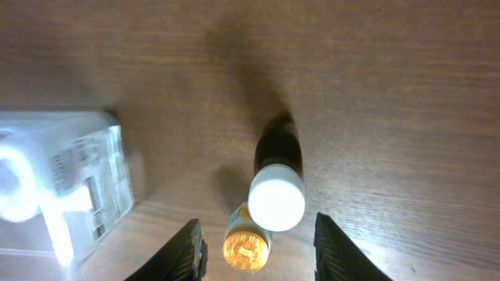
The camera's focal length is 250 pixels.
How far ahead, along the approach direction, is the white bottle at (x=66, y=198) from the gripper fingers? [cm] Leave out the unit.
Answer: 7
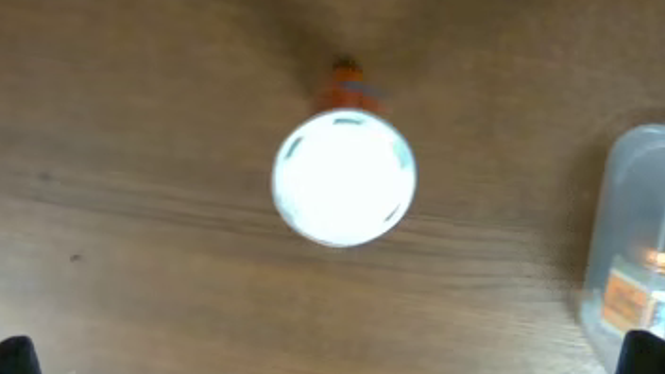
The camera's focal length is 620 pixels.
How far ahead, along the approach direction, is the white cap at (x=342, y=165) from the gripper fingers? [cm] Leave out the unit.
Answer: 6
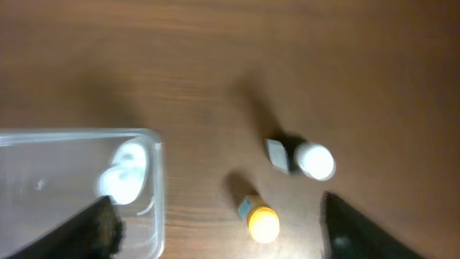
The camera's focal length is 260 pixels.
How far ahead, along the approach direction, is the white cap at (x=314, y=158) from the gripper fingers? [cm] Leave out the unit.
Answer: 14
